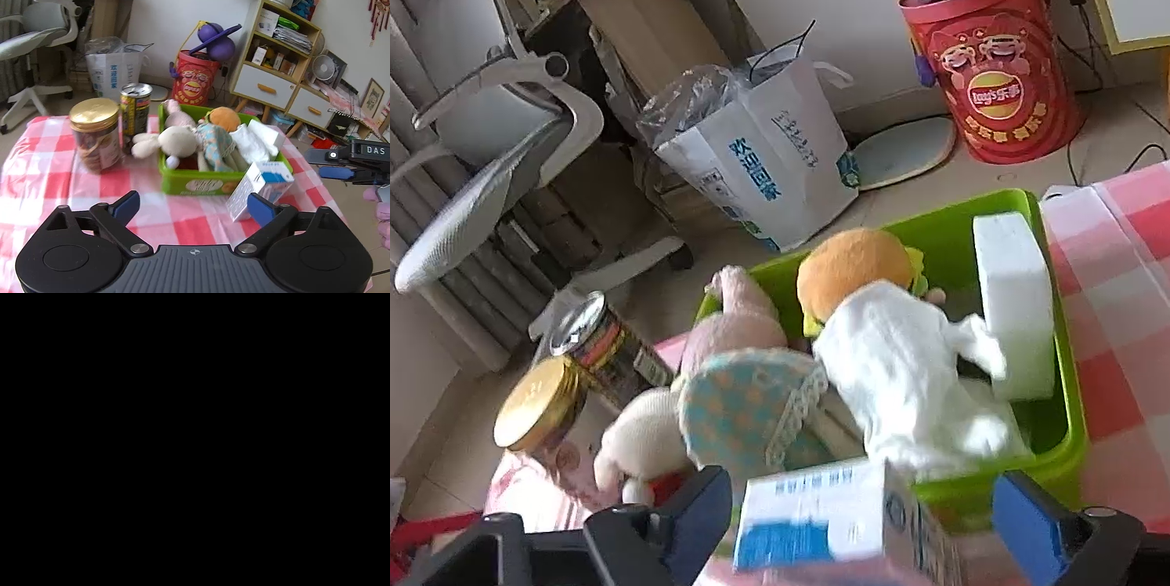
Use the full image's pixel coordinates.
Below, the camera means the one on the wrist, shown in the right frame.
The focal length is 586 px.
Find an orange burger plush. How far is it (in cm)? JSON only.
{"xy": [856, 265], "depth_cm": 32.9}
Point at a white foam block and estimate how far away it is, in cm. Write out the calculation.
Position in the image: (1012, 301)
Edges: (983, 311), (1054, 300)
Span in pixels = sqrt((1054 - 983)^2 + (311 - 300)^2) = 72 px
True span: about 3.3 cm
Depth = focal length * true span / span in pixels = 586 * 3.3 / 72 = 26.9 cm
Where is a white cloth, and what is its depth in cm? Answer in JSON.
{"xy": [902, 371], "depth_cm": 26.5}
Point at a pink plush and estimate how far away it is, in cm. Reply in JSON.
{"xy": [731, 325], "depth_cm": 36.4}
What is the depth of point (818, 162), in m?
1.135
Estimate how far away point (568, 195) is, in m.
1.578
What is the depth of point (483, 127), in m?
1.078
